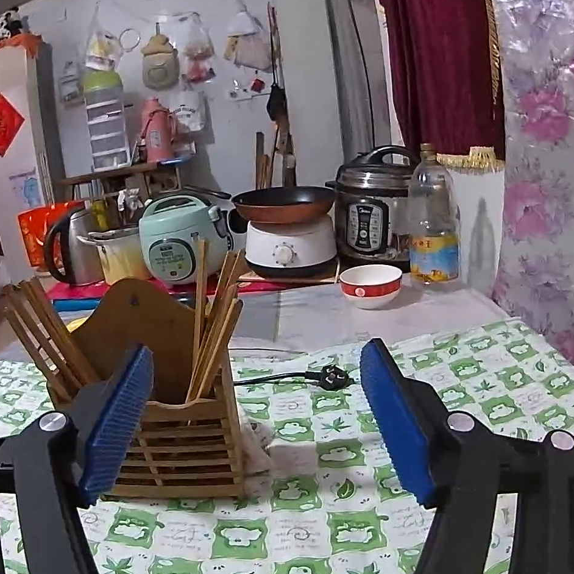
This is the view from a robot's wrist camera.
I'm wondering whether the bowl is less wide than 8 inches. Yes
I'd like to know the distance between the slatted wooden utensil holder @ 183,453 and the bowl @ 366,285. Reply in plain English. The distance is about 18.2 inches.
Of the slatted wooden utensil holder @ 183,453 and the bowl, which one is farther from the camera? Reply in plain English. The bowl is deeper.
